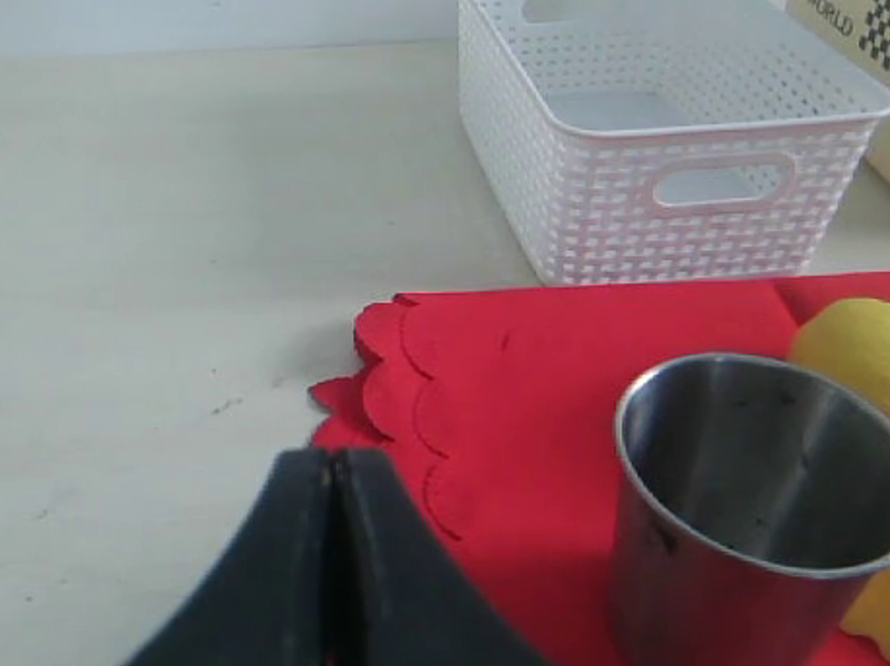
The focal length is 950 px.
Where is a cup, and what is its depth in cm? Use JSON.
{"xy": [760, 521], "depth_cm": 29.7}
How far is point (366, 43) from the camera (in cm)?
67.2
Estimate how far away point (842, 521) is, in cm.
27.2
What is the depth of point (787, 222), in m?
0.425
